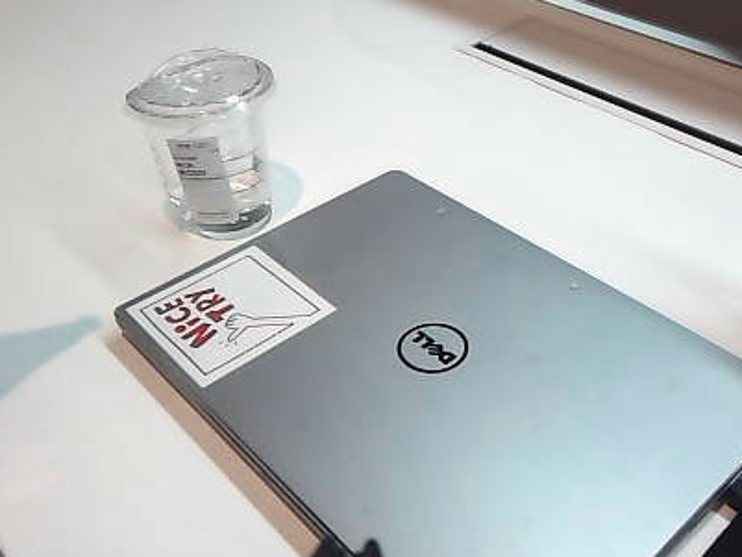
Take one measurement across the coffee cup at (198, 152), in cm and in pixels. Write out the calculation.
Physical size: about 12.4 cm
Edge pixels: (197, 231), (200, 50)
Size in the image = sqrt((200 - 197)^2 + (231 - 50)^2) = 181 px
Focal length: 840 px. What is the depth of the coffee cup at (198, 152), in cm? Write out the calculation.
Distance = focal length * physical size / size in the image = 840 * 12.4 / 181 = 57.5 cm
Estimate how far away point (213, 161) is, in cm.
54.9
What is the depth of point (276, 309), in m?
0.501
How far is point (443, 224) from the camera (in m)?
0.566
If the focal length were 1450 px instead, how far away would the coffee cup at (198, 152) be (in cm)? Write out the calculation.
Distance = focal length * physical size / size in the image = 1450 * 12.4 / 181 = 99.3 cm
